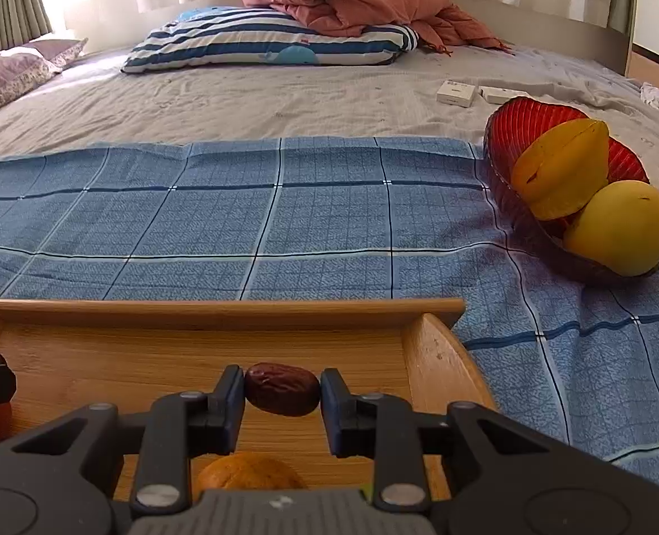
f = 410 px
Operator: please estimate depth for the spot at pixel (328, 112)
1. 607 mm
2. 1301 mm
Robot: 1
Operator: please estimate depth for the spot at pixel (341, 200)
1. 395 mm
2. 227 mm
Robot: 1
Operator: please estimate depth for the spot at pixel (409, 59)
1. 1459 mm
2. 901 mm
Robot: 2
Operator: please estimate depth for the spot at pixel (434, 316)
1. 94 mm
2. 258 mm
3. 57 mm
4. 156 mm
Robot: 2
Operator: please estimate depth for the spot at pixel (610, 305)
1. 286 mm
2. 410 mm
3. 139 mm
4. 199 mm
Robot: 1
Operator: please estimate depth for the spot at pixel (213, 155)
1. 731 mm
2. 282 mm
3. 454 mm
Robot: 3
